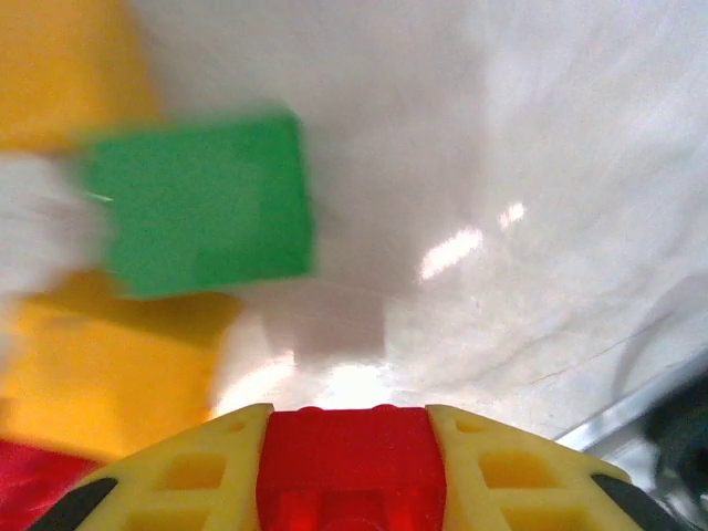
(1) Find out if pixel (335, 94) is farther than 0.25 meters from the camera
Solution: No
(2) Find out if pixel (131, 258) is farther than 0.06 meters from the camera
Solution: Yes
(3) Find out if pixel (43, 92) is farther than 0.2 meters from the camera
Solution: No
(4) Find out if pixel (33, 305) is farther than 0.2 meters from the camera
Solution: No
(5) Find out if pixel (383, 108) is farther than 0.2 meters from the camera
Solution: No
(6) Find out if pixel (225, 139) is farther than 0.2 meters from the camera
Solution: No
